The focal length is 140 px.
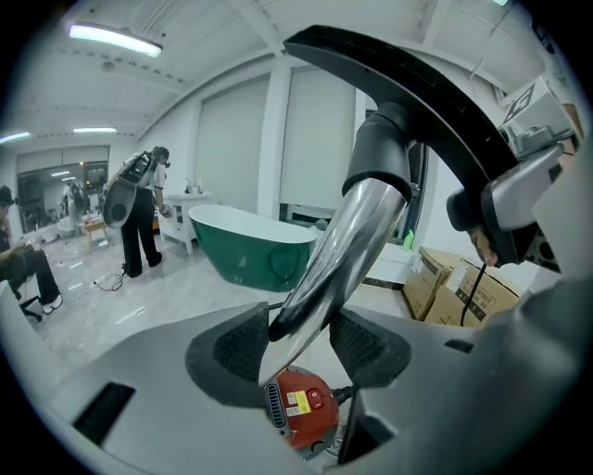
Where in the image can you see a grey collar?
(380, 157)

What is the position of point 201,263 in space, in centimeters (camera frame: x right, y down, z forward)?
(-115.1, 34.4, 144.8)

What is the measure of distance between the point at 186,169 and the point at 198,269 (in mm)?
1799

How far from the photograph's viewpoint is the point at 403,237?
1479 mm

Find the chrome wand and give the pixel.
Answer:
(338, 250)

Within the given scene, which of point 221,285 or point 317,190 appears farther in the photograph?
point 317,190

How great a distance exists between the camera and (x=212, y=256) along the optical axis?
110.3cm

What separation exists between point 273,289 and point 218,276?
2.034ft

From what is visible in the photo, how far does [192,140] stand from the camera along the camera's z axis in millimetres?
1801

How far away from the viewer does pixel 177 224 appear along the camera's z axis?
1.556 m

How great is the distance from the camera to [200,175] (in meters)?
1.992

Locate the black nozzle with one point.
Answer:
(435, 94)

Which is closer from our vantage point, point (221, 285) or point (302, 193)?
point (221, 285)

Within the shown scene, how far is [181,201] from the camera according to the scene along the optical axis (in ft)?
4.697

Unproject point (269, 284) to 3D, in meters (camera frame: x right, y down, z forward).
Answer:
(-0.256, 0.430, 1.166)

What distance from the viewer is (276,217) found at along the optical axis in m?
1.730

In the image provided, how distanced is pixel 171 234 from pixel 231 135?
66.54 inches

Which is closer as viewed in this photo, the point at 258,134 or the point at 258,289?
the point at 258,289

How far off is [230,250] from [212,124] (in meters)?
2.206

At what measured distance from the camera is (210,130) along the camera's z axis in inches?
68.75
